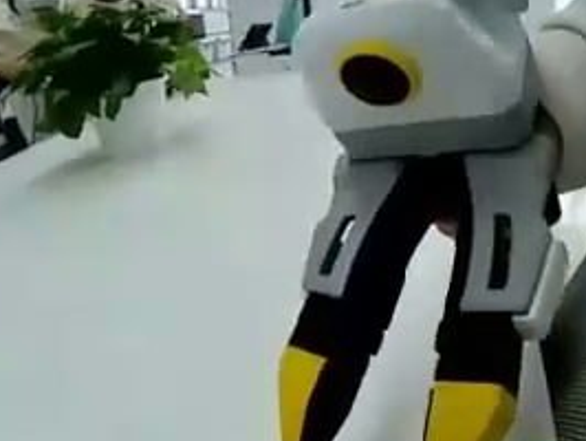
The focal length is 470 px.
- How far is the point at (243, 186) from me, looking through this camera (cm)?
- 55.2 centimetres
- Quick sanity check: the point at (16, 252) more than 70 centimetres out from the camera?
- no
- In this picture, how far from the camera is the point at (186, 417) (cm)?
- 22.6 centimetres
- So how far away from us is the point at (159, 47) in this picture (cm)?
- 73.7 centimetres
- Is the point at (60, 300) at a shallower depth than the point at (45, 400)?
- no
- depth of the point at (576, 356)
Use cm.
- 22.7 centimetres
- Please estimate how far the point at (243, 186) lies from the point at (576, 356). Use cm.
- 41.2 centimetres
